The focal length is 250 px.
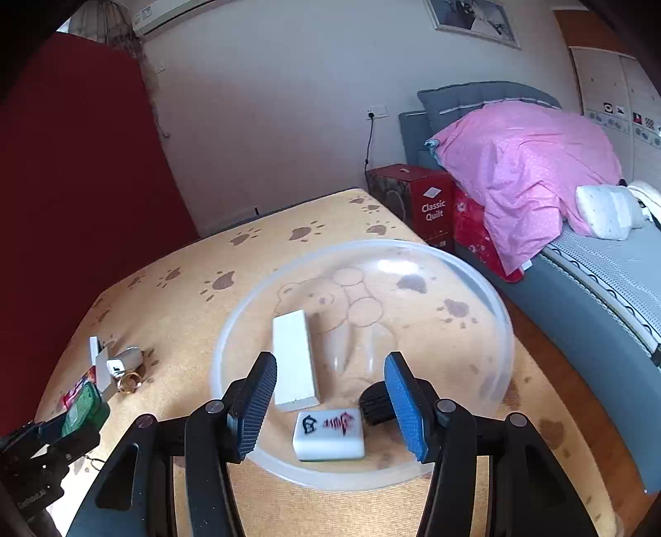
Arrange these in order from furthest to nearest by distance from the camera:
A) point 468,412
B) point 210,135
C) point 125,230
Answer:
1. point 210,135
2. point 125,230
3. point 468,412

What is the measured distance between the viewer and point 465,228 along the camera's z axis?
119.7cm

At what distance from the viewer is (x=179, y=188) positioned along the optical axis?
137.4 centimetres

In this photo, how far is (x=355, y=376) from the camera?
0.591 feet

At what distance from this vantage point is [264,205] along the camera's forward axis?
1580 millimetres

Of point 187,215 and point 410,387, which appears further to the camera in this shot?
point 187,215

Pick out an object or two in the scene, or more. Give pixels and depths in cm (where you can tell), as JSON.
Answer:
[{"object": "bed", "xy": [586, 289]}, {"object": "clear bowl", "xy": [501, 326]}, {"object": "white block", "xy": [293, 360], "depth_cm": 18.5}, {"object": "mahjong tile", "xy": [329, 435], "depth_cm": 12.6}]

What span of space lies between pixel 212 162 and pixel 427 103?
1.409 metres

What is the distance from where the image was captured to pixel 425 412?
7.2 cm

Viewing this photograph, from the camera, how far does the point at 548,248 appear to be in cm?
72.2

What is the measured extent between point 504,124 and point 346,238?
48.70 inches

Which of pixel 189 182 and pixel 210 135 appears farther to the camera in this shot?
pixel 189 182

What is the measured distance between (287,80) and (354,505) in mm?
1789

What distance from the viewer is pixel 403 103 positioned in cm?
133.4

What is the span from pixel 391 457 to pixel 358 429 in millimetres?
32

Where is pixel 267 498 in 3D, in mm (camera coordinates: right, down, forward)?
(-41, 131, 118)

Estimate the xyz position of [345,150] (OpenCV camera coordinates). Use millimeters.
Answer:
(89, -913, 1477)

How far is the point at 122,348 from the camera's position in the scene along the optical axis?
0.276 metres
